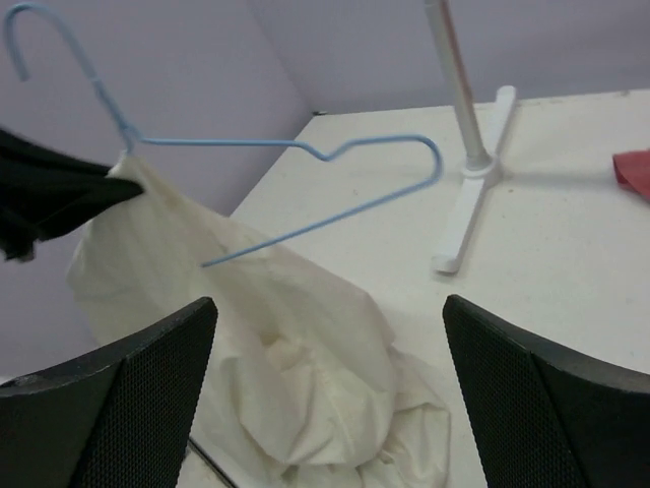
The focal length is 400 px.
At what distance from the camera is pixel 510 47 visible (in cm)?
63.4

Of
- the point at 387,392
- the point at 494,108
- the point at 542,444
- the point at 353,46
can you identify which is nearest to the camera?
the point at 542,444

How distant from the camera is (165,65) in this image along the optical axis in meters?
0.781

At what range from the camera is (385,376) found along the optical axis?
14.90 inches

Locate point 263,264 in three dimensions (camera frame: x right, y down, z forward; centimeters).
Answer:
(-6.1, 1.3, 34.9)

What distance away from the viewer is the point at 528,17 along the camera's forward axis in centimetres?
58.7

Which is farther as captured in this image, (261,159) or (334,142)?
(261,159)

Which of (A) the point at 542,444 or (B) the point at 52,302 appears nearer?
(A) the point at 542,444

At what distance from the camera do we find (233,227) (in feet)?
1.151

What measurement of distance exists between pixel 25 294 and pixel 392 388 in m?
0.663

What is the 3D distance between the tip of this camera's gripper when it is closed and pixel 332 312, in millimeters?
217

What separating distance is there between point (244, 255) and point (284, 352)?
4.33 inches

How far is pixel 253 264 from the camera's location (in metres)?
0.349

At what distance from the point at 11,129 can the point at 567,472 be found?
2.701 ft

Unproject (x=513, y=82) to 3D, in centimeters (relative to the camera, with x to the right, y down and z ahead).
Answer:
(30.7, -28.5, 67.5)

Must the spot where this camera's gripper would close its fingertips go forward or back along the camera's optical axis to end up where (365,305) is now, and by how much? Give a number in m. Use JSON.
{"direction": "forward", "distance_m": 0.224}

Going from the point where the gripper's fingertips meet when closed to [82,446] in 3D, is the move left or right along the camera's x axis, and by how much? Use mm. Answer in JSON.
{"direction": "left", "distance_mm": 45}

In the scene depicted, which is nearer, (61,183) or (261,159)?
(61,183)

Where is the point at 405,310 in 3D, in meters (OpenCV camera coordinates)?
(0.091, 0.076, 0.503)

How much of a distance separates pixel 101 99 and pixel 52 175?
532 millimetres

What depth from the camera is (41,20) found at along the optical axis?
63.7 cm

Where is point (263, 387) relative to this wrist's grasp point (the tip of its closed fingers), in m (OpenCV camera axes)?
(-0.057, 0.098, 0.186)

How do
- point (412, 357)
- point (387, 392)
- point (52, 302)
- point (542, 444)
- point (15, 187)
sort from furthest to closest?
point (52, 302), point (412, 357), point (387, 392), point (15, 187), point (542, 444)

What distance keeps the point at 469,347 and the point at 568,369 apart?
0.047 metres

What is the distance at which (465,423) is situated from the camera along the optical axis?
15.17 inches

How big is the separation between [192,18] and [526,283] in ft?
2.621

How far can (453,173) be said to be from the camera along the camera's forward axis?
624 millimetres
